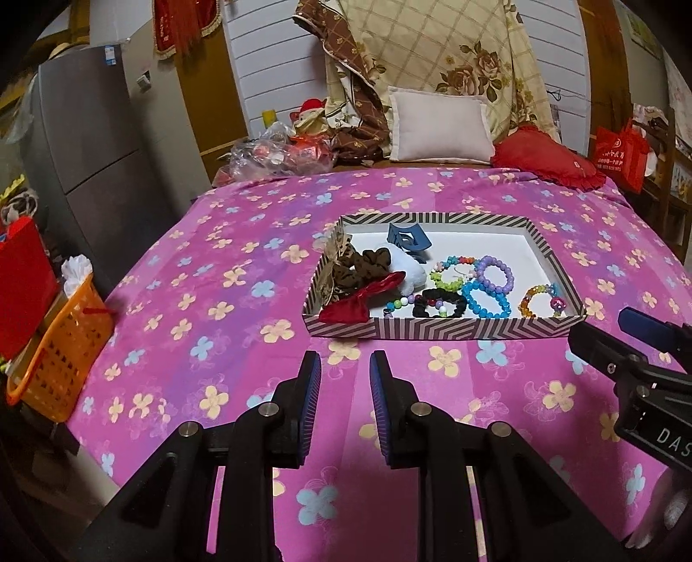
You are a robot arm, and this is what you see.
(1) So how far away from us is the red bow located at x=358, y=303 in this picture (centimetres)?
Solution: Around 26.9 cm.
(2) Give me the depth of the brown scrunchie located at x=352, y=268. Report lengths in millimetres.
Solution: Around 336 mm.
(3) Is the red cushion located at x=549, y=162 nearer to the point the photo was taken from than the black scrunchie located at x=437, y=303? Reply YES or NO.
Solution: NO.
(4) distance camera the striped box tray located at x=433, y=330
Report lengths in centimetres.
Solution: Around 25.5 cm.
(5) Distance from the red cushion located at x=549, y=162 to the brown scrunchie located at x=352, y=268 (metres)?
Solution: Around 0.762 m.
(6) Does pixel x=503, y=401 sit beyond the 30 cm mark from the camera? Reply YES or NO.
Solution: NO.
